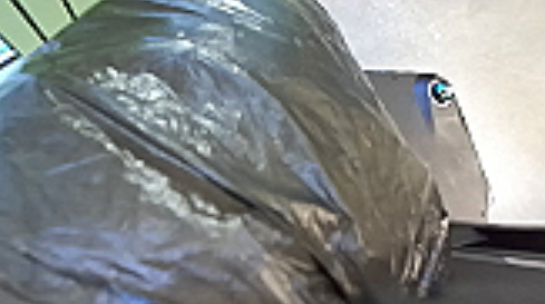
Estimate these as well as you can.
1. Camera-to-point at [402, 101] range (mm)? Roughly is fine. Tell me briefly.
567 mm from the camera.
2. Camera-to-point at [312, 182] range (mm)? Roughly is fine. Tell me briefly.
132 mm from the camera.
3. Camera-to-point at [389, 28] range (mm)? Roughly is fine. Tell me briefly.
1027 mm from the camera.
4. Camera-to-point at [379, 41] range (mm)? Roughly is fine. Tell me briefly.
1013 mm from the camera.
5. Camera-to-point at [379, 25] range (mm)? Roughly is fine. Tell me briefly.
1029 mm from the camera.
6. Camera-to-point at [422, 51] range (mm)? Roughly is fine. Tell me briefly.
1010 mm from the camera.
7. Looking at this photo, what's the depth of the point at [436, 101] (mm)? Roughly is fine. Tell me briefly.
Around 574 mm.
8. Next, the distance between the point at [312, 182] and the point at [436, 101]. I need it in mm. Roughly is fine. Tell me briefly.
Estimated: 540 mm.
